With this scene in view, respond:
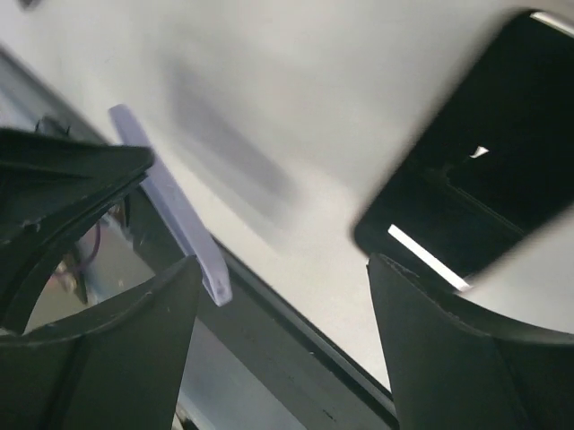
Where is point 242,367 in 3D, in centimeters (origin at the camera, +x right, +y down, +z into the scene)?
(-5.7, 18.7, 44.0)

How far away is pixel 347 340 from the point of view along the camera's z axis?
28.8 centimetres

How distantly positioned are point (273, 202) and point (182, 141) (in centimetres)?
10.9

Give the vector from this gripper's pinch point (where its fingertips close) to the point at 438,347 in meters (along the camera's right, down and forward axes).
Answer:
(0.037, 0.012, -0.068)

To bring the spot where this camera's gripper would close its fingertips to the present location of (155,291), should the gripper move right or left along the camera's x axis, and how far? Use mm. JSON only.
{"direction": "left", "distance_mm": 37}

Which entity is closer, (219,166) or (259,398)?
(219,166)

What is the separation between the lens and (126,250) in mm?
531

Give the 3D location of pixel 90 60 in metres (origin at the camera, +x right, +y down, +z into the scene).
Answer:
(-0.203, -0.164, 0.355)

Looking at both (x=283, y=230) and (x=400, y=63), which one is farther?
(x=283, y=230)

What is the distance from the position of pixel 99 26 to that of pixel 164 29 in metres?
0.102

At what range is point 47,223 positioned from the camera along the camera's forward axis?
0.173m

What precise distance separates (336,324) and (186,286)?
0.189m

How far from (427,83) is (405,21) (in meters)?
0.029

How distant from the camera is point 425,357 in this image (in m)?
0.089

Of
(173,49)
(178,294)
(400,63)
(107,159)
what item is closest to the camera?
(178,294)

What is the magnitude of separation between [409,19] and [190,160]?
21.9 cm

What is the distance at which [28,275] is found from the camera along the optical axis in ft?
0.568

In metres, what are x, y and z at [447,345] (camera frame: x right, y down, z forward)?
(0.035, 0.028, 0.077)

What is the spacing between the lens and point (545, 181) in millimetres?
141

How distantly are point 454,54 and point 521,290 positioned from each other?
12.1 cm

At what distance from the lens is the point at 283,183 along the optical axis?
0.253 metres

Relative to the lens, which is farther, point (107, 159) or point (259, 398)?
point (259, 398)

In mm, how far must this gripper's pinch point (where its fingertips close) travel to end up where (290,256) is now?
138

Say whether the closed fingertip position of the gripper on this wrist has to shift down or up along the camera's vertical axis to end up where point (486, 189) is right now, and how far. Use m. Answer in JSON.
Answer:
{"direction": "up", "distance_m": 0.031}

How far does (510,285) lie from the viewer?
0.589 ft

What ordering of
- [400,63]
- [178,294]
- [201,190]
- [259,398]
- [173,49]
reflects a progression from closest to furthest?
[178,294]
[400,63]
[173,49]
[201,190]
[259,398]

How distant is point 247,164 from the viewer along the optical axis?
270 mm
